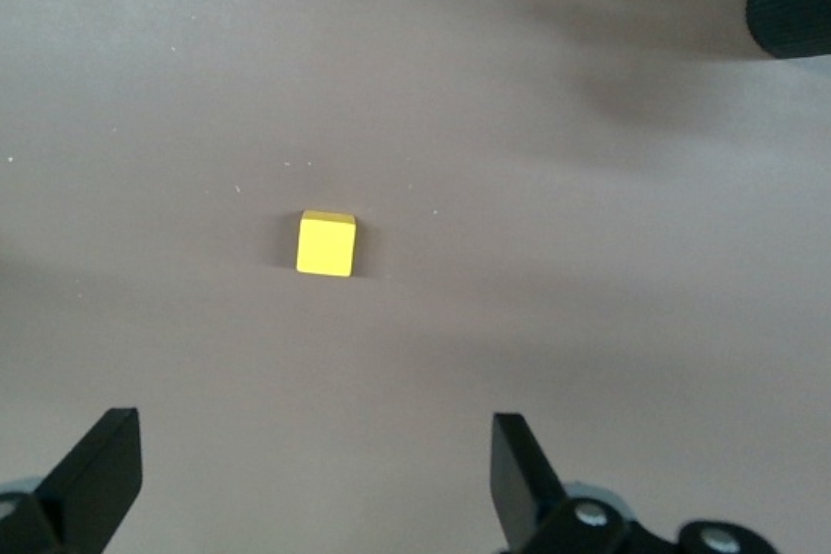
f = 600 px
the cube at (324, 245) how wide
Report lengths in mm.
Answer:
Approximately 54 mm.
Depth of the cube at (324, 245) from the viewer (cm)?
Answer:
Somewhere near 54.8 cm.
